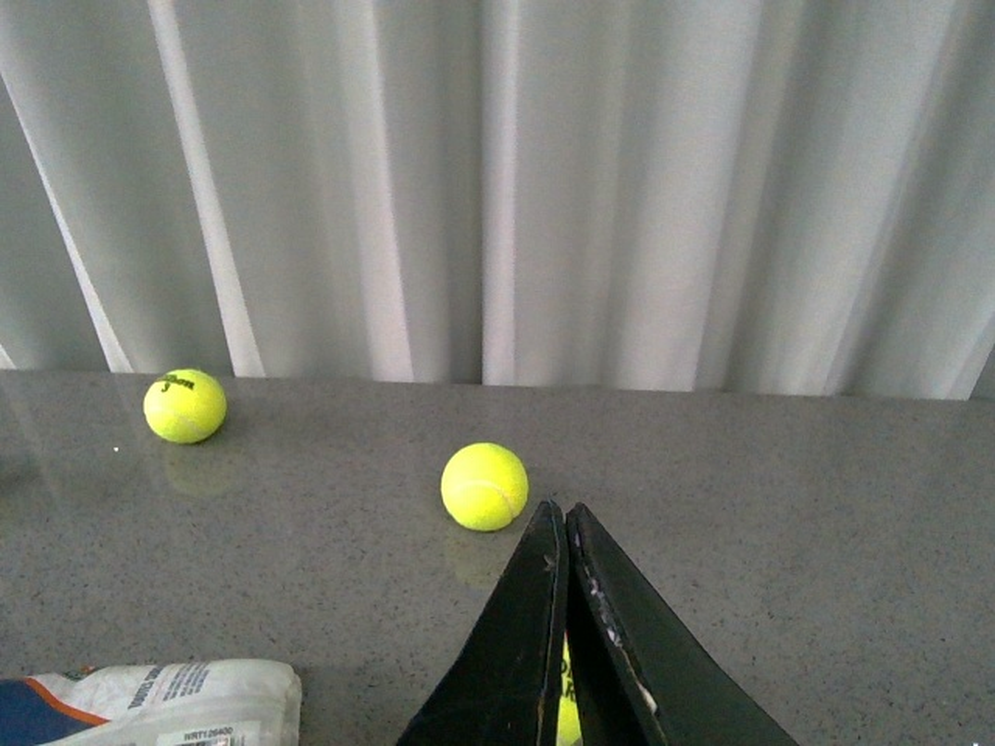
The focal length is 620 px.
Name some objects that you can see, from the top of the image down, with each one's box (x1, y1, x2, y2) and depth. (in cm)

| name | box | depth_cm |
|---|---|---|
| yellow tennis ball | [143, 368, 227, 444] | 56.1 |
| yellow tennis ball | [442, 443, 529, 532] | 46.4 |
| white plastic bag | [0, 661, 302, 746] | 31.1 |

